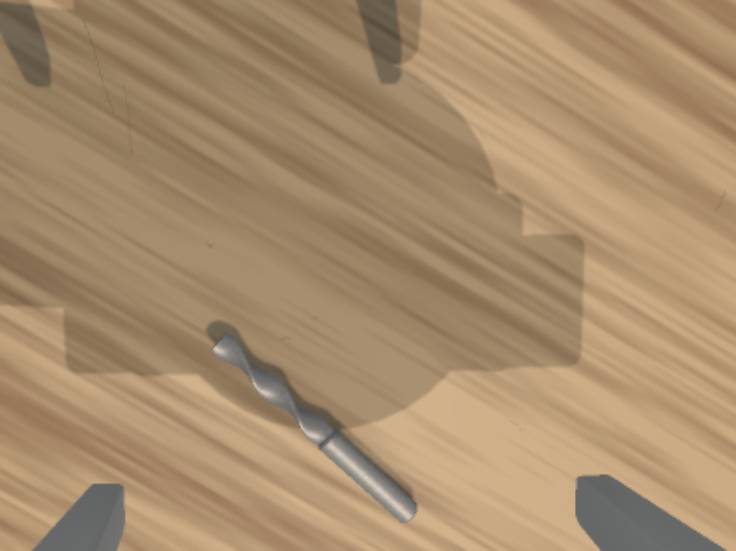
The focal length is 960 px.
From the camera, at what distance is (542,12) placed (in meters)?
0.22

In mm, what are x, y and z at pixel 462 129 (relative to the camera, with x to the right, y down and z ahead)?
(21, -33, 223)

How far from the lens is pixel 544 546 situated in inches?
9.37

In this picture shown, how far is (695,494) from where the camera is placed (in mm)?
240

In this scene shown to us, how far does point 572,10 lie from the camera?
8.74 inches

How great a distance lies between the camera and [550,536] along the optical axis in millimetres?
238

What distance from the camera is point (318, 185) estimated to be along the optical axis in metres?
0.22

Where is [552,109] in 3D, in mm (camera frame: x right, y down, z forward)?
(41, -38, 224)

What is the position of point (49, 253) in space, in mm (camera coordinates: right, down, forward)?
(-74, -5, 216)

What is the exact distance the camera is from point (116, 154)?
0.706 ft

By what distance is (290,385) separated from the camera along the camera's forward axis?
0.743ft

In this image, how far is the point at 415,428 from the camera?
0.758ft
